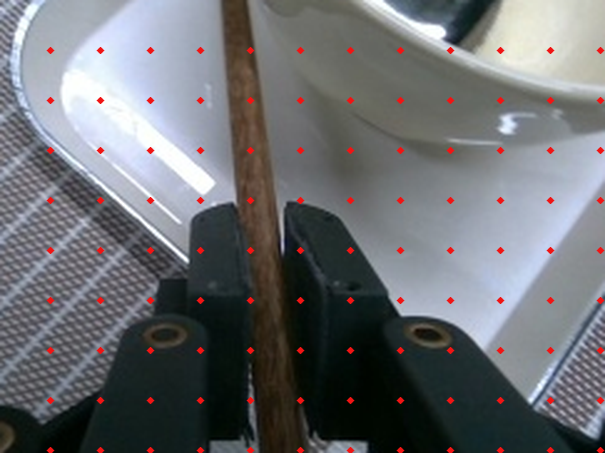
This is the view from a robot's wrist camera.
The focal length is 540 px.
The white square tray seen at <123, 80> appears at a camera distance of 14.4 cm.
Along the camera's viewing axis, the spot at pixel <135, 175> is 13.9 cm out.
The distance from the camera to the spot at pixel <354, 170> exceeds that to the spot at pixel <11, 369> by 2.8 cm.
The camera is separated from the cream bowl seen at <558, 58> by 15.9 cm.
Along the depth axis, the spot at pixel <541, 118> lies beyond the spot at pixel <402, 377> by 3.4 cm.
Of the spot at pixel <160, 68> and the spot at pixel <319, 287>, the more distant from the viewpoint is the spot at pixel <160, 68>.
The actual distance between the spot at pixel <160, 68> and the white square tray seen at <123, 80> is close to 1.1 cm.
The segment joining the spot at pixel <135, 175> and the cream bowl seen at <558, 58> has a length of 11.9 cm.
